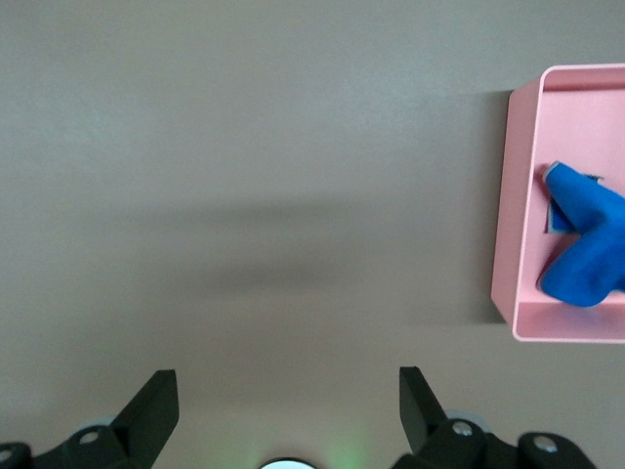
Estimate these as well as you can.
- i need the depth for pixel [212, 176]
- about 55.4 cm
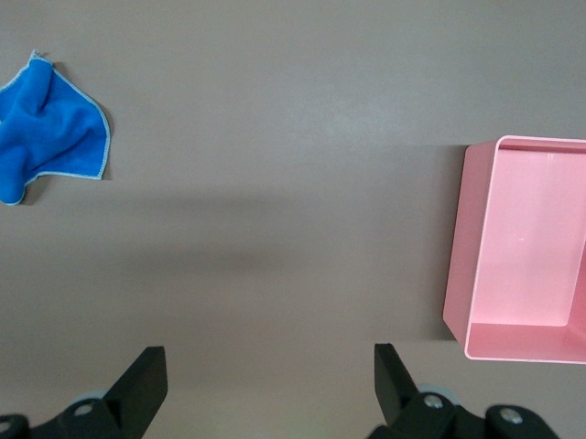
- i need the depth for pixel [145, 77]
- about 53.2 cm
